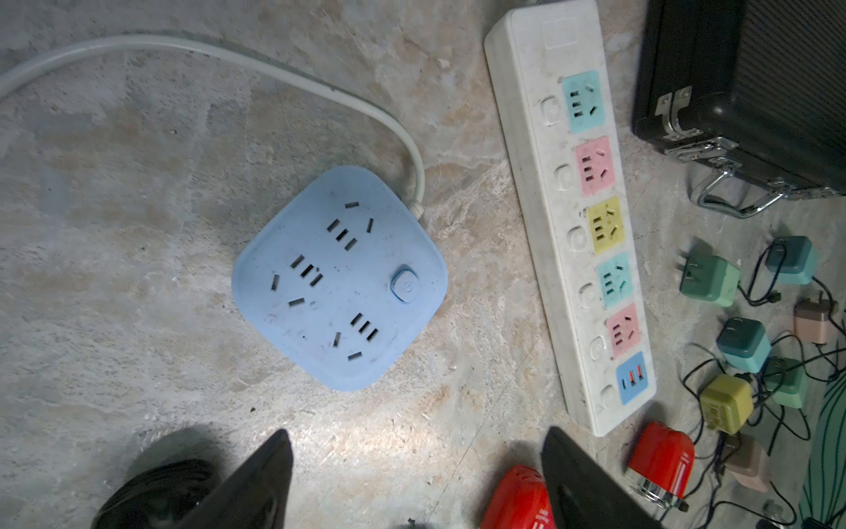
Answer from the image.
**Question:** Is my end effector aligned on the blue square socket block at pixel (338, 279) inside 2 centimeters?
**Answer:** no

